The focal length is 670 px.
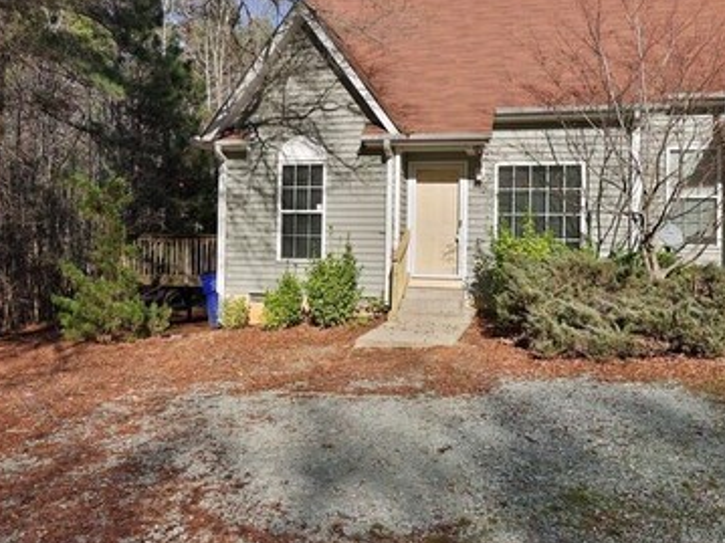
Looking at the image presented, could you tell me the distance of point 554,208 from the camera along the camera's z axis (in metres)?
11.8

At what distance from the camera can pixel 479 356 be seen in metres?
9.02

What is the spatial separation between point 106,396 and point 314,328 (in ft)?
14.5

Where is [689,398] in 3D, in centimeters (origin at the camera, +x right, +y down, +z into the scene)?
(320, 123, 675)

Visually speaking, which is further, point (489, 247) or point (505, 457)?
point (489, 247)

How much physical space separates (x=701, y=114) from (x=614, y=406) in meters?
6.58

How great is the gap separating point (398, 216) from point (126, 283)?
4957 mm

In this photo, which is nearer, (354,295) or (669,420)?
(669,420)

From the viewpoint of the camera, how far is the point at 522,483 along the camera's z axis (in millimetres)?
4756

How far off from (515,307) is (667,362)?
2.17 m

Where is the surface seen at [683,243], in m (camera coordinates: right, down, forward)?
(5.12, -0.47, 10.85)

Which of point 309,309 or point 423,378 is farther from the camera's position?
point 309,309

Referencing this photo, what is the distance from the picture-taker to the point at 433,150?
39.5 feet

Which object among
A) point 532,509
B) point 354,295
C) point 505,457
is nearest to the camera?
point 532,509

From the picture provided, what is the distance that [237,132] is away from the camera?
12.5 metres

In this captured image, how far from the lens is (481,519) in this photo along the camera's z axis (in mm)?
4199

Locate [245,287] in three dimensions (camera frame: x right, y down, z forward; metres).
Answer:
(-2.26, 0.29, 12.74)

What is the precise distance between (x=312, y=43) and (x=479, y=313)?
5.75m

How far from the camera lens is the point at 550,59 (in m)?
12.5

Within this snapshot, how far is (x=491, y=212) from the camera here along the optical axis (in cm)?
1207

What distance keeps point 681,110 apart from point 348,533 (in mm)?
8743

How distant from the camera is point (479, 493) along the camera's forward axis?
459 cm

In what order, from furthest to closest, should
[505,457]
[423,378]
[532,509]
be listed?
1. [423,378]
2. [505,457]
3. [532,509]
